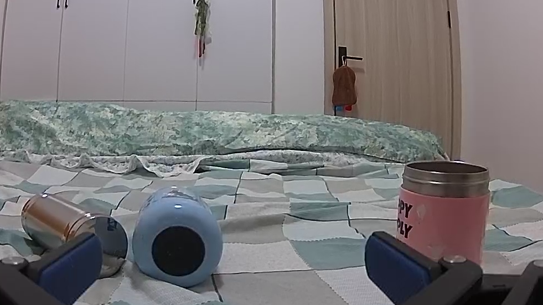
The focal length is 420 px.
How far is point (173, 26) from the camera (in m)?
2.38
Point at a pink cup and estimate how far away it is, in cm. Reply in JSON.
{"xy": [443, 214], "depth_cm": 29.6}
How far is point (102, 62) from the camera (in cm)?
238.1
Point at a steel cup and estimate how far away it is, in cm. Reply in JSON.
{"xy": [66, 221], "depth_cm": 36.8}
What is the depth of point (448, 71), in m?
2.41
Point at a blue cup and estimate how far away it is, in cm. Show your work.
Position in the image: (177, 236)
Edge pixels: (136, 224), (221, 249)
Span in pixels = √((221 - 136)² + (249 - 224)²) = 89 px
Real span ≈ 7.9 cm
Depth = focal length · real span / span in pixels = 420 · 7.9 / 89 = 37.3 cm
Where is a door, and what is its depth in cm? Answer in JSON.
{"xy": [389, 25], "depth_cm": 240.0}
